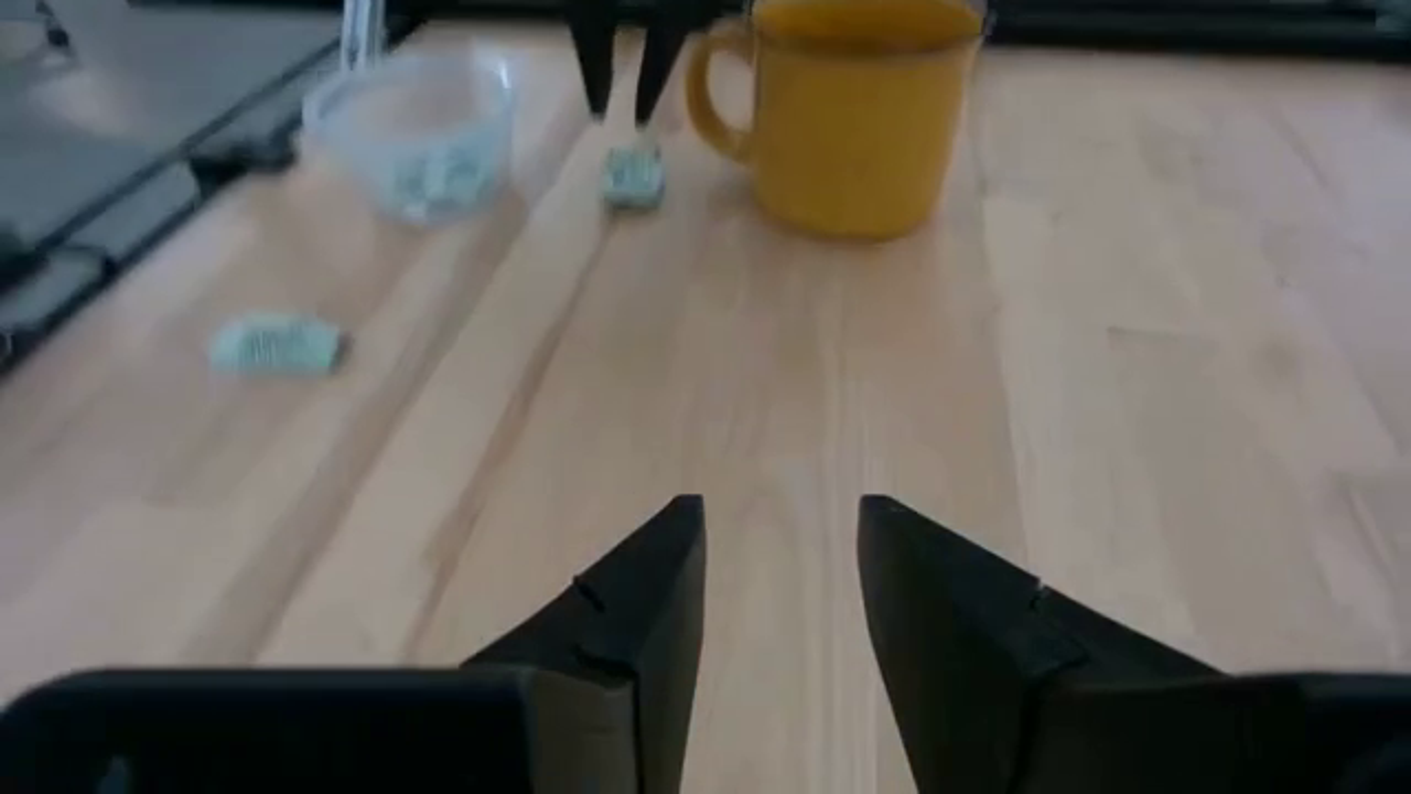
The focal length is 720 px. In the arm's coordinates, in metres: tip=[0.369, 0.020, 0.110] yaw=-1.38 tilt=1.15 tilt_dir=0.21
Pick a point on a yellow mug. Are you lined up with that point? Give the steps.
Yellow mug: pixel (860, 62)
Spot straight below the gripper: (758, 785)
Offset right in the picture ≈ 0.049 m
Offset up in the picture ≈ 0.238 m
Picture right, in the arm's axes = (cos(yaw), sin(yaw)) = (cos(-1.38), sin(-1.38)) = (0.190, -0.982)
Picture up, in the arm's axes = (-sin(yaw), cos(yaw)) = (0.982, 0.190)
Move = offset right · picture right + offset up · picture up = 0.049 · (0.190, -0.982) + 0.238 · (0.982, 0.190) = (0.243, -0.003) m
Goal = tip + move = (0.369, 0.020) + (0.243, -0.003) = (0.612, 0.017) m
Length of the move = √(0.243² + (-0.003)²) = 0.243 m
Lined up (within 0.02 m)? 0.243 ≥ 0.02, so no
